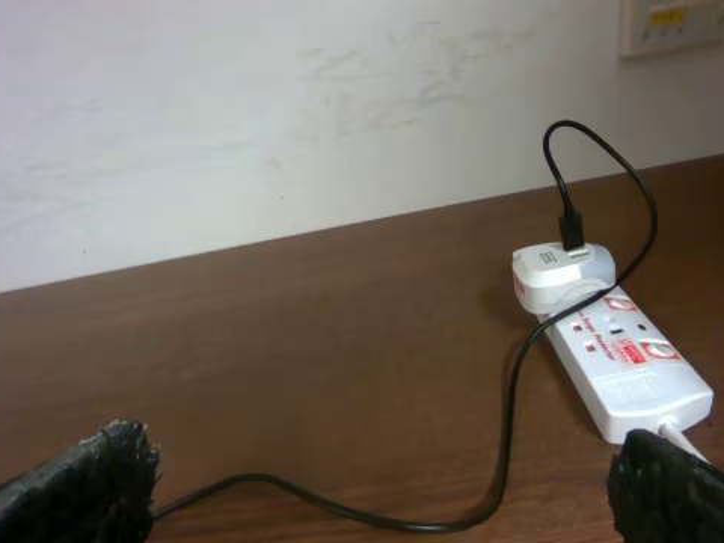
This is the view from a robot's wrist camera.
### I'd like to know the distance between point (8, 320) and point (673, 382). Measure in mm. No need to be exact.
671 millimetres

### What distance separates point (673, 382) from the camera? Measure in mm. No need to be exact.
273 millimetres

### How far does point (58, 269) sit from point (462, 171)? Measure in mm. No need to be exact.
534 millimetres

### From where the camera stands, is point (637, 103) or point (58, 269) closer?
Point (637, 103)

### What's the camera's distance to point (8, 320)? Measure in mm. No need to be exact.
589 millimetres

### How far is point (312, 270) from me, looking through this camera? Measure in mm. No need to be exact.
542 millimetres

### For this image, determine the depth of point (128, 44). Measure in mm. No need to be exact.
528 millimetres

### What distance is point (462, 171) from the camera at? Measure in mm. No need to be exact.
600 millimetres

